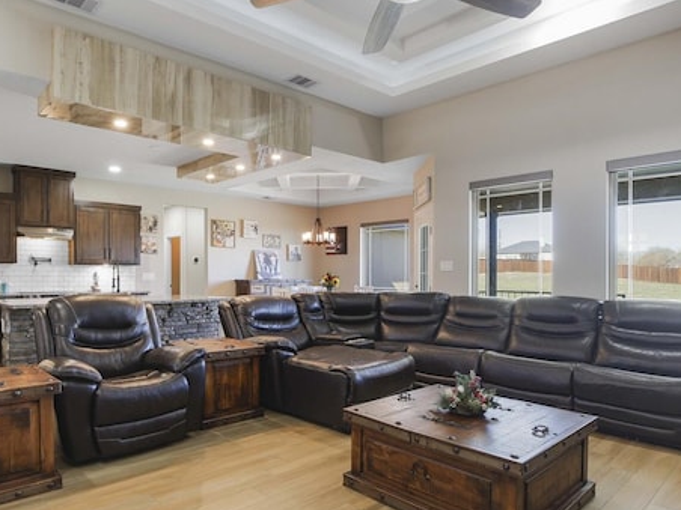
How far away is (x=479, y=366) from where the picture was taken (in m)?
4.44

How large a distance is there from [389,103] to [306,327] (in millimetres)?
2882

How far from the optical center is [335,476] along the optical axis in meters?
2.89

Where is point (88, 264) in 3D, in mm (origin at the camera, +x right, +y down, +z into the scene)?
(-4186, 150, 7309)

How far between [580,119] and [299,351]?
3.55 metres

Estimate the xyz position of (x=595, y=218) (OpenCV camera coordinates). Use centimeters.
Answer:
(241, -34, 475)

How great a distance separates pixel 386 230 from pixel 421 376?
6.01 metres

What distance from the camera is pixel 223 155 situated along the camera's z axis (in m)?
5.40

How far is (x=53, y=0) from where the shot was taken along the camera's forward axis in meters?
3.21

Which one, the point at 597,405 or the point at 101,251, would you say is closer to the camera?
the point at 597,405

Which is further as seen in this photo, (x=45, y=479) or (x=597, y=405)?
(x=597, y=405)

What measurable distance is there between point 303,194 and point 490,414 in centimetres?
779

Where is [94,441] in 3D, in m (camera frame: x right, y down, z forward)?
(-1.59, 1.21, 2.83)

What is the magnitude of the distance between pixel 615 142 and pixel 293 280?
690 cm

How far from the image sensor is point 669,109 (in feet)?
14.2

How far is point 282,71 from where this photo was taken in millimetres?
4625

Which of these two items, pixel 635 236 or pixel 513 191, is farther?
pixel 513 191

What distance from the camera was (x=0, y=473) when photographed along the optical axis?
2.38m

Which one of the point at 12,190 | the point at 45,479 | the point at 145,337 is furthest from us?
the point at 12,190

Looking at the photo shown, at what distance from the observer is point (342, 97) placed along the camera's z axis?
5423 millimetres

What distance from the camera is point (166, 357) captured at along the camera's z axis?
11.1 ft

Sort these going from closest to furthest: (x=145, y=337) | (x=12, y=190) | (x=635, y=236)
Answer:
(x=145, y=337), (x=635, y=236), (x=12, y=190)

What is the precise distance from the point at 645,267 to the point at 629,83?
1.68 meters
